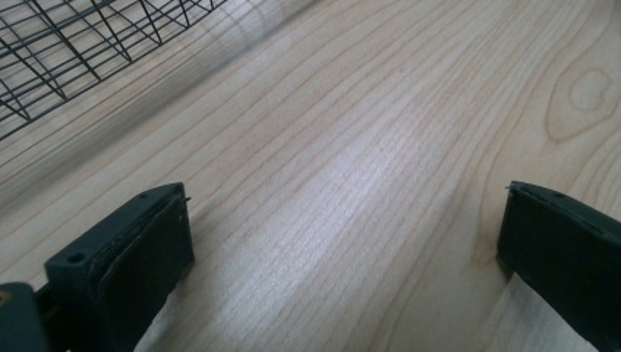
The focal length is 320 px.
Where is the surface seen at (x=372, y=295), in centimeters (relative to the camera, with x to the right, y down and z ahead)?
(1.8, 3.4, 9.0)

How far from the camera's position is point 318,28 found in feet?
0.45

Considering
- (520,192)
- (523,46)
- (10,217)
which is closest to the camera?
(520,192)

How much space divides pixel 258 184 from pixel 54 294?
0.06m

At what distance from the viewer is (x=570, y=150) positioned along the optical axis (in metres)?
0.11

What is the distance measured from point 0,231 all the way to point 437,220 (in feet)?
0.45

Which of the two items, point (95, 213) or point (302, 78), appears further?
point (302, 78)

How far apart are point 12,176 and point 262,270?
0.302 feet

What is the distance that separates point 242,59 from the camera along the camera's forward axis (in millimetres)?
129

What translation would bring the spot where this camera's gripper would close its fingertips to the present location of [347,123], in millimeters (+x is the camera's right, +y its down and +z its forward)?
(4, -26, 1)

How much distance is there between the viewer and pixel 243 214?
3.95 inches

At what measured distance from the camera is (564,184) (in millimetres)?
105

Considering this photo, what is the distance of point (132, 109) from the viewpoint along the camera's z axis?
11.8 centimetres

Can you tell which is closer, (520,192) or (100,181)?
(520,192)

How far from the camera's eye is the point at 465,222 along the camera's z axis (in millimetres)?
99

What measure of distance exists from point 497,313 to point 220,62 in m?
0.13

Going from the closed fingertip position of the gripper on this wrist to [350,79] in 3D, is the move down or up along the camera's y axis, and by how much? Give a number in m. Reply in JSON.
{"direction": "up", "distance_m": 0.045}

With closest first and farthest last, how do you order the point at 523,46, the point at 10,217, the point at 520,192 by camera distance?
the point at 520,192
the point at 10,217
the point at 523,46

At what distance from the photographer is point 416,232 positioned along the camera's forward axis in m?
0.10

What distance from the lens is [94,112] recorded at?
4.64 inches

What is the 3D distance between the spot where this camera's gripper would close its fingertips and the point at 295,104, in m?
0.04

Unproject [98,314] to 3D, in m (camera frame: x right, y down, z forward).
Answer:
(-0.036, 0.023, 0.054)

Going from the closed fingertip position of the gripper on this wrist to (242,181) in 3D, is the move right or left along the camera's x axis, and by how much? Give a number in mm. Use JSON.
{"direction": "left", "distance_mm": 32}

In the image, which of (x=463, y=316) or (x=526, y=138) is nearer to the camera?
(x=463, y=316)

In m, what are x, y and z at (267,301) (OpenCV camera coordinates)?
(-0.012, 0.035, 0.089)
